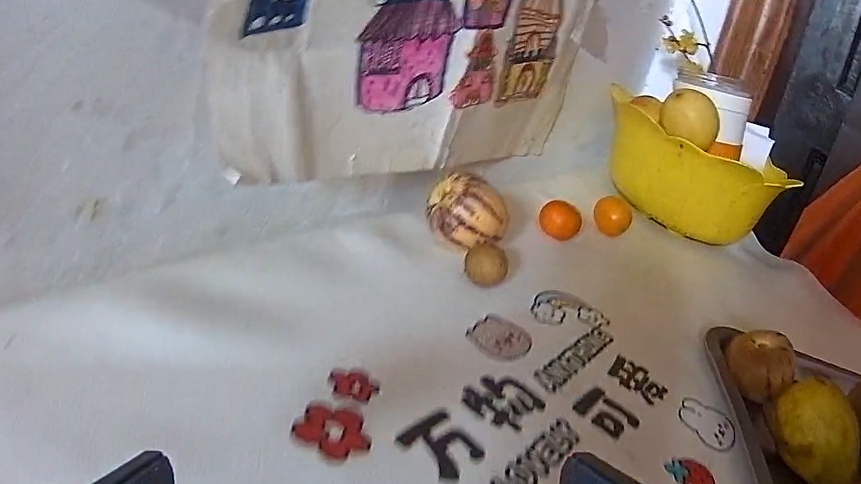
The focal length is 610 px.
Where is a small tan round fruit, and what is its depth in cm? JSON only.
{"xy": [689, 114], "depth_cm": 44.8}
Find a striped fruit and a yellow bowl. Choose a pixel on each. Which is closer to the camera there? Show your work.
Striped fruit: pixel (467, 214), depth ≈ 36.8 cm
Yellow bowl: pixel (712, 199), depth ≈ 48.4 cm
Compare the depths: 36.8 < 48.4
Answer: striped fruit
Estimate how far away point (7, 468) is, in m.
0.18
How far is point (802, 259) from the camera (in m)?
0.76
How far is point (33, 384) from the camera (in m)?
0.21
